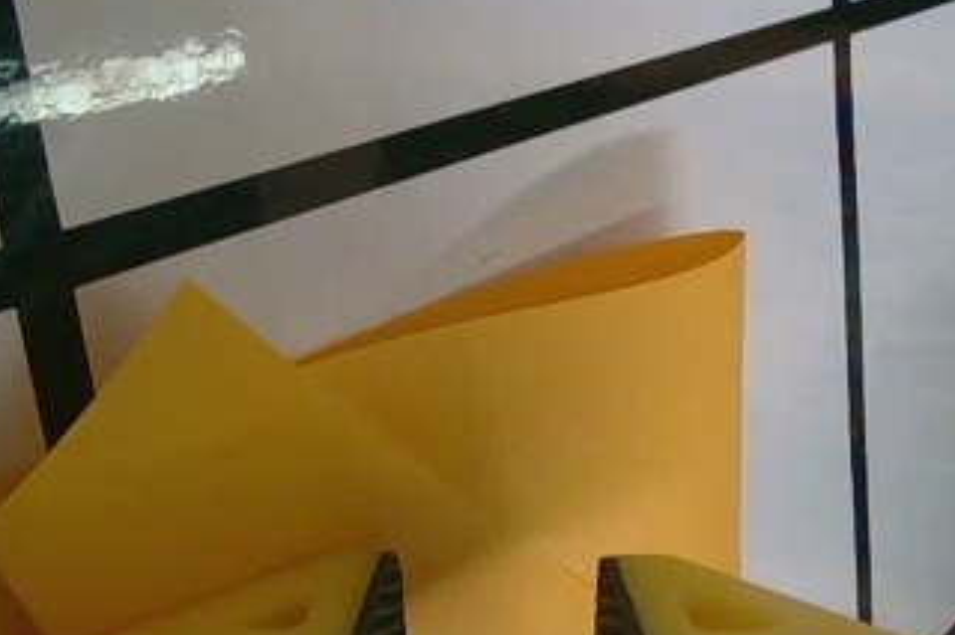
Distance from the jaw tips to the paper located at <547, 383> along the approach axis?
0.020 meters.

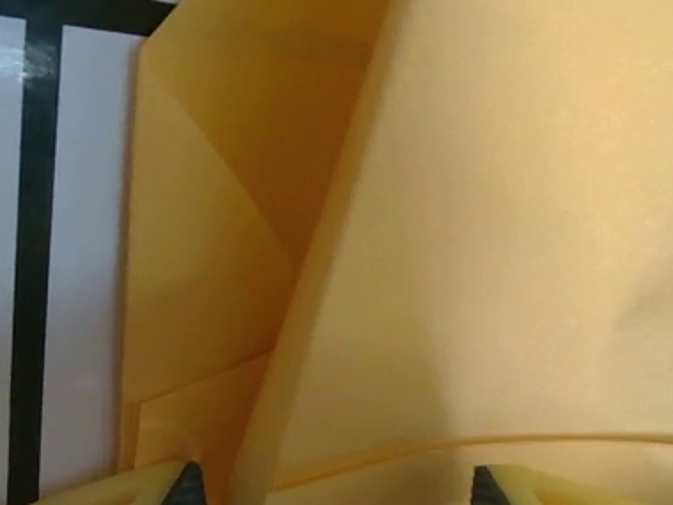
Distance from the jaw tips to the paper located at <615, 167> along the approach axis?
0.017 meters.

